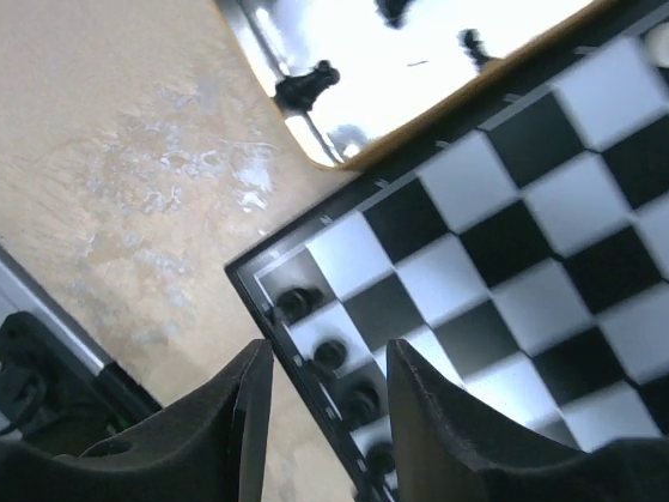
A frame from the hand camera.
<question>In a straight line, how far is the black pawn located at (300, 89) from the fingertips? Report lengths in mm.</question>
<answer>145</answer>
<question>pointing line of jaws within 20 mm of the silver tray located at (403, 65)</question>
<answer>Nope</answer>
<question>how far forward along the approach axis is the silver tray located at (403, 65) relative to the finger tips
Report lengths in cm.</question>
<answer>14.9</answer>
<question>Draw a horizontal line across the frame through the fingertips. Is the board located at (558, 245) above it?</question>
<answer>Yep</answer>
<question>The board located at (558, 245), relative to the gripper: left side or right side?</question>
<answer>right</answer>
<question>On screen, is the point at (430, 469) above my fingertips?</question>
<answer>Nope</answer>
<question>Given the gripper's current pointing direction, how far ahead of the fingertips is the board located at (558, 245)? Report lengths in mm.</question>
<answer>73</answer>
